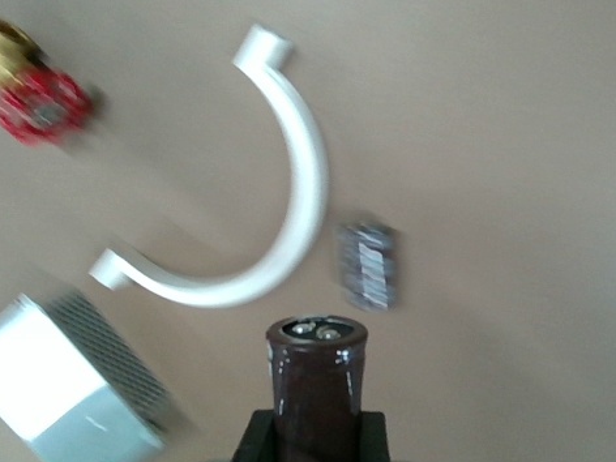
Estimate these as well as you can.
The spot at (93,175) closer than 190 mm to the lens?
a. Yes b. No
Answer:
b
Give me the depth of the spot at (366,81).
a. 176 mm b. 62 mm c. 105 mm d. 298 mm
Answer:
d
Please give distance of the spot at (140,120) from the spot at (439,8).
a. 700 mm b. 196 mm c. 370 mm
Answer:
b
